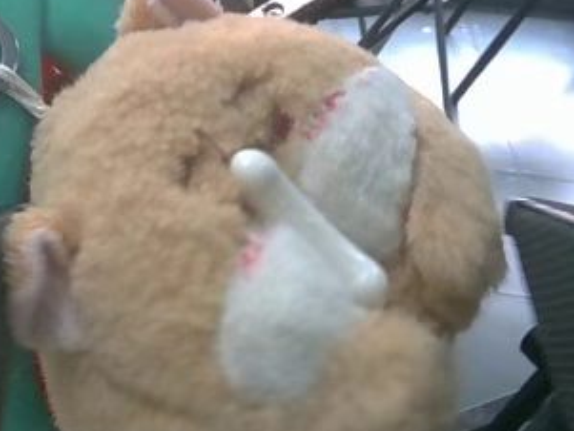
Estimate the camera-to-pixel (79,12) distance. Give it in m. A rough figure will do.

0.13 metres.

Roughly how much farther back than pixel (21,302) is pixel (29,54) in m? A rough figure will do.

0.03 metres.

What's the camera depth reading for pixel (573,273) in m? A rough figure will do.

0.09 metres.

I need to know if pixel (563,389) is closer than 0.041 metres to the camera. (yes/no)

No.

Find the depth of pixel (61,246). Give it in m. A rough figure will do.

0.09 metres.

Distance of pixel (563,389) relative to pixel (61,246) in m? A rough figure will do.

0.06 metres.

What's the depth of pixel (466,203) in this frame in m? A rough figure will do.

0.10 metres.

